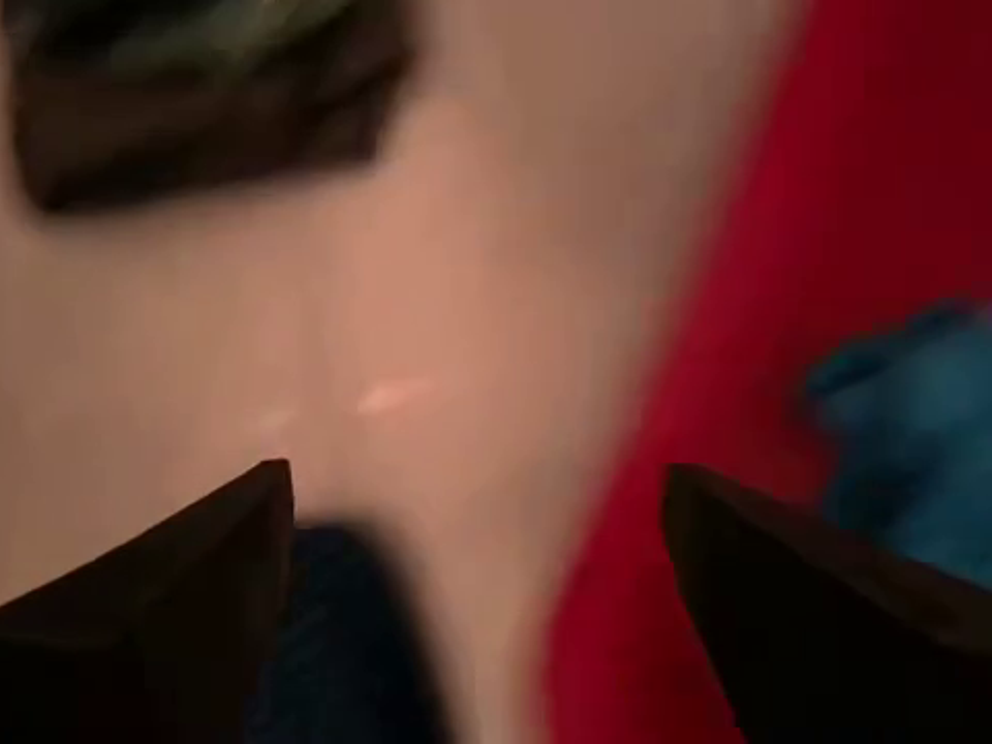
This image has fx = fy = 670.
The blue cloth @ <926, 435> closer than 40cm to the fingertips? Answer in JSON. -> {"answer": true}
